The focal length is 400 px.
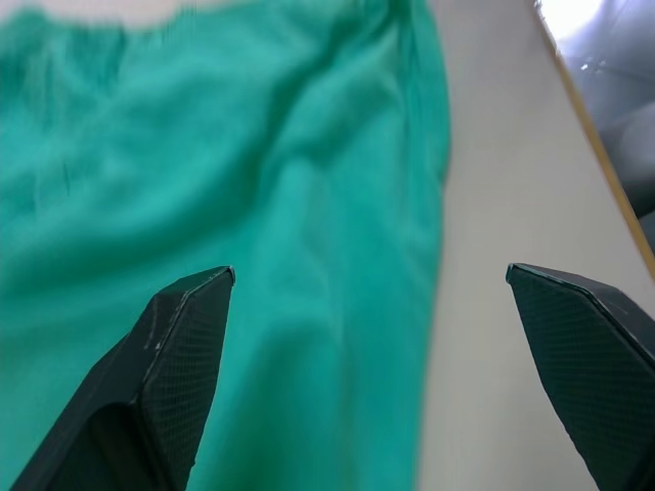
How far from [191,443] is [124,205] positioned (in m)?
0.12

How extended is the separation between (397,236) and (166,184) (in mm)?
97

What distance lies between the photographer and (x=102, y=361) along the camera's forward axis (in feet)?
0.20

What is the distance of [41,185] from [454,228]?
183 millimetres

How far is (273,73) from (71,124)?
0.11 meters

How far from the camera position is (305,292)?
0.452 feet

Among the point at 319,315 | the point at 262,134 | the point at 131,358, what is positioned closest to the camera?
the point at 131,358

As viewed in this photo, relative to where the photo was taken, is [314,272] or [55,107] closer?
[314,272]

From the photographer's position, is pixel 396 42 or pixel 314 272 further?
pixel 396 42

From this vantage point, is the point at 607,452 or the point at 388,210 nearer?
the point at 607,452

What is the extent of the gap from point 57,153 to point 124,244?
0.07 meters

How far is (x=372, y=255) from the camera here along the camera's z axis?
6.02 inches

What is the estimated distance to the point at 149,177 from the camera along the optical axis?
170 mm

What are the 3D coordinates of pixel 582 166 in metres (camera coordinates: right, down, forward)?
(0.128, -0.039, 0.199)

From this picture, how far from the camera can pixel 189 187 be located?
16.4cm

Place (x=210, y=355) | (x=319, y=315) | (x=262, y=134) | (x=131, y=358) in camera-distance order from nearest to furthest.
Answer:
(x=131, y=358) → (x=210, y=355) → (x=319, y=315) → (x=262, y=134)

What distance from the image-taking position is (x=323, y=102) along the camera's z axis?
19.8 cm

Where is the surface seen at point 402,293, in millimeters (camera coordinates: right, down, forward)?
(28, 18, 149)

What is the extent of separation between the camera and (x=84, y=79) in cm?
22.4

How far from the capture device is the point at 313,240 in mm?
154

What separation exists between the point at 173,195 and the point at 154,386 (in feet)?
0.38

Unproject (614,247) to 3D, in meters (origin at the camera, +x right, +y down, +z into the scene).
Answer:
(0.126, 0.001, 0.174)

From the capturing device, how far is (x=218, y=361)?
0.296 ft
